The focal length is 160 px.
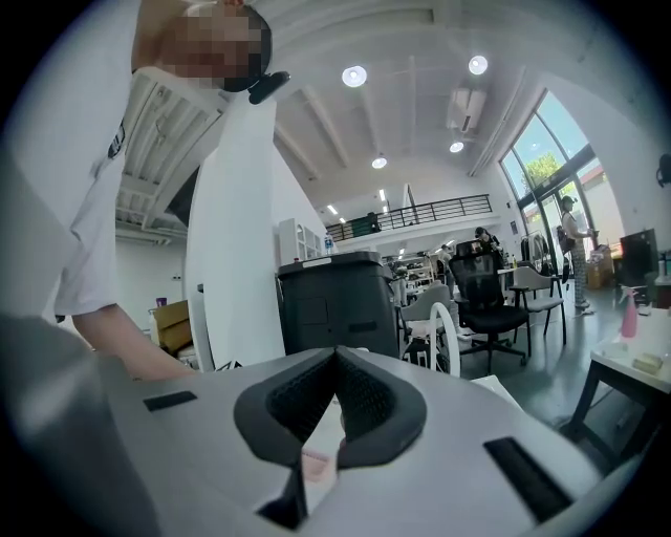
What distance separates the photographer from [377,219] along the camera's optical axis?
19.197 feet

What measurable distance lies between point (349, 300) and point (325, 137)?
5728 mm

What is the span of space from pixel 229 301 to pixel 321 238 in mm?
2740

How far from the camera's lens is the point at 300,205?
2.850m

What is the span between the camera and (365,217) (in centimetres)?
582.6

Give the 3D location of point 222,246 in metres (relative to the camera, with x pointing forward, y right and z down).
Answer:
(0.528, -0.435, -0.091)

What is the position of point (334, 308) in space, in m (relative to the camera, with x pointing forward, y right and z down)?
(0.669, -0.006, 0.164)

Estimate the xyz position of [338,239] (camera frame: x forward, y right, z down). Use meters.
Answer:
(6.087, 0.065, -1.212)

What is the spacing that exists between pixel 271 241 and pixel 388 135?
5.683 m

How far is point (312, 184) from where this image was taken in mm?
5820

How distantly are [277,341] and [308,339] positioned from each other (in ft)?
0.471

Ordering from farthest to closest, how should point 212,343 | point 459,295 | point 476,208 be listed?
point 476,208 → point 459,295 → point 212,343

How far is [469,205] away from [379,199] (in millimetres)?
3395

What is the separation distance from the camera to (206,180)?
1.137 meters

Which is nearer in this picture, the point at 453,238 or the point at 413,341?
the point at 413,341

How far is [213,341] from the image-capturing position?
514mm

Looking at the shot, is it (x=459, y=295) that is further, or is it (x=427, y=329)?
(x=459, y=295)

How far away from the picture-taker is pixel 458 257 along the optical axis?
137.0 cm

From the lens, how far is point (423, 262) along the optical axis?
5.380 metres

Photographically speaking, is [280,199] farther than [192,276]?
Yes

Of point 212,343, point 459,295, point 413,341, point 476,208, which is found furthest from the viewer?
point 476,208

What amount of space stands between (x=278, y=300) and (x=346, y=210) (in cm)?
609.7

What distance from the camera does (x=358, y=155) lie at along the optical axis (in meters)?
4.869
